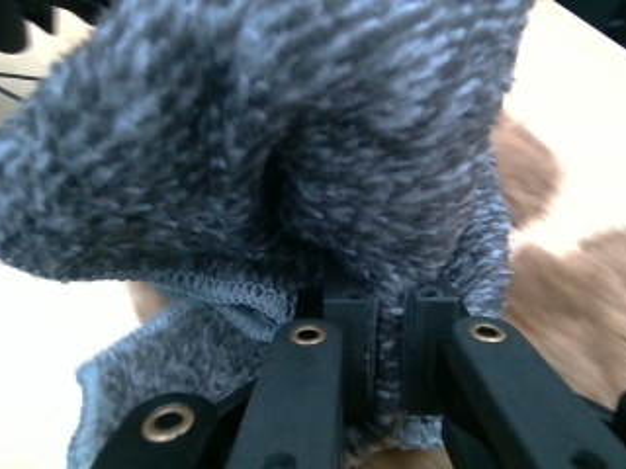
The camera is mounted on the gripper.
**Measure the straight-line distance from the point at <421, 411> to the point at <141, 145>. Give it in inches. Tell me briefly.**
The point at <421, 411> and the point at <141, 145> are 2.6 in apart.

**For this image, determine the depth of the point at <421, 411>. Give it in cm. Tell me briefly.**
The camera sees the point at <421, 411> at a depth of 7.9 cm.

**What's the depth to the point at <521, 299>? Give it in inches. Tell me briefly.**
The camera sees the point at <521, 299> at a depth of 9.6 in.

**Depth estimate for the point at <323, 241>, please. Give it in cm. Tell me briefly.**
The distance between the lens and the point at <323, 241> is 8.3 cm.

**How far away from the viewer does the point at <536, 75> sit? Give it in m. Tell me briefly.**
The distance between the lens and the point at <536, 75> is 0.390 m.

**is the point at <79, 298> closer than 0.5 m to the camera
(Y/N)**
Y

